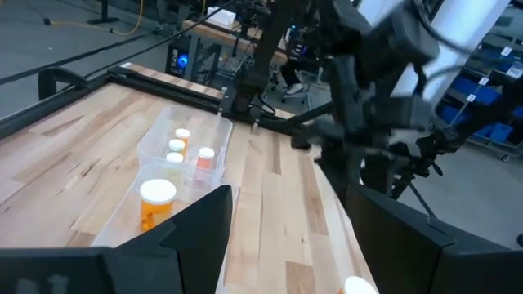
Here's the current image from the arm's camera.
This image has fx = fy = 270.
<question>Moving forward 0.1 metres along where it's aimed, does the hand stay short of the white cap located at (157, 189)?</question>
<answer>yes</answer>
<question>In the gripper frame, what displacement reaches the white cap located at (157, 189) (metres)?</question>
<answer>left 0.155 metres / down 0.116 metres / forward 0.219 metres</answer>
